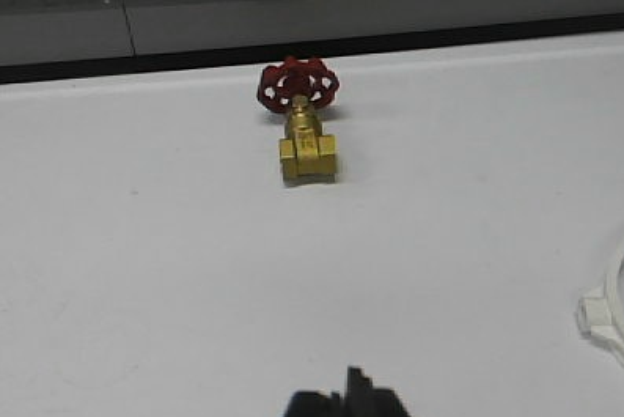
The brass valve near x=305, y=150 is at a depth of 459 mm.
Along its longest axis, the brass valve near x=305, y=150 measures 54 mm.
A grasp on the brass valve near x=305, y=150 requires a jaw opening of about 32 mm.
